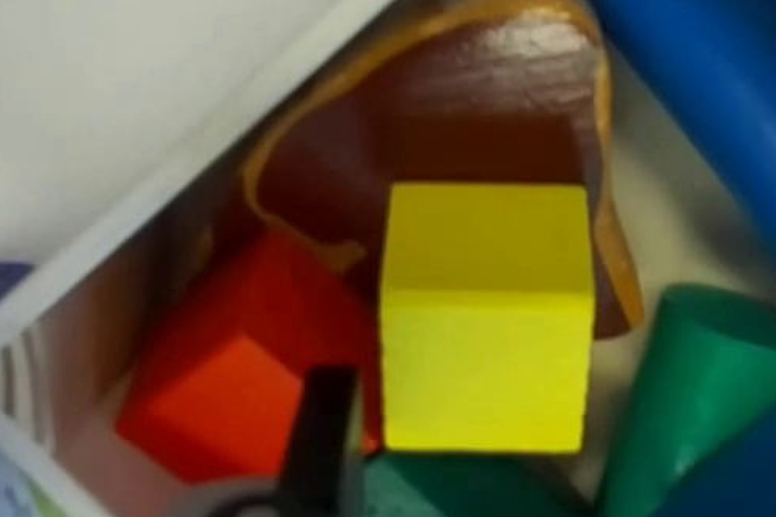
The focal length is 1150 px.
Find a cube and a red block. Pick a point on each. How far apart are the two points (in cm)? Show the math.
Cube: at (487, 316), depth ≈ 16.1 cm
Red block: at (248, 355), depth ≈ 17.0 cm
Difference across the image ≈ 3.6 cm
Depth difference = 17.0 - 16.1 = 0.9 cm
Straight-line distance = sqrt(difference across the image^2 + depth difference^2) = sqrt(3.6^2 + 0.9^2) = 3.7 cm
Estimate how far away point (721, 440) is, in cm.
18.7
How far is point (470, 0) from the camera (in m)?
0.17
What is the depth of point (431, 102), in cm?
17.7
